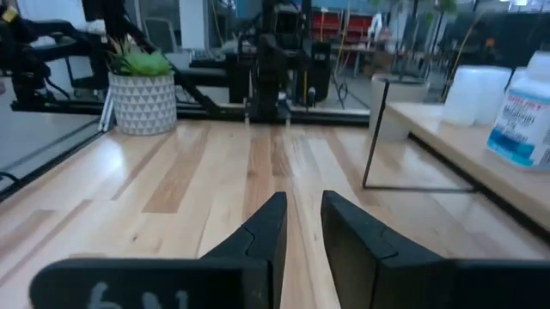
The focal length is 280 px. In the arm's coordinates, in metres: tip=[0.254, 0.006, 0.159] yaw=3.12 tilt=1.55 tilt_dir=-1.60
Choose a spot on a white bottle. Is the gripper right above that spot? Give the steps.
White bottle: at (518, 142)
Spot straight below the gripper: below the picture
Error right in the picture ~ 0.187 m
Error up in the picture ~ 0.122 m
Picture right, in the arm's axes = (cos(yaw), sin(yaw)) = (cos(3.12), sin(3.12)) = (-1.000, 0.022)
Picture up, in the arm's axes = (-sin(yaw), cos(yaw)) = (-0.022, -1.000)
Move = error right * picture right + error up * picture up = 0.187 * (-1.000, 0.022) + 0.122 * (-0.022, -1.000) = (-0.190, -0.118) m
Goal = tip + move = (0.254, 0.006) + (-0.190, -0.118) = (0.064, -0.112) m
Distance to move = sqrt((-0.190)**2 + (-0.118)**2) = 0.224 m
Lined up (within 0.02 m)? 0.224 >= 0.02, so no
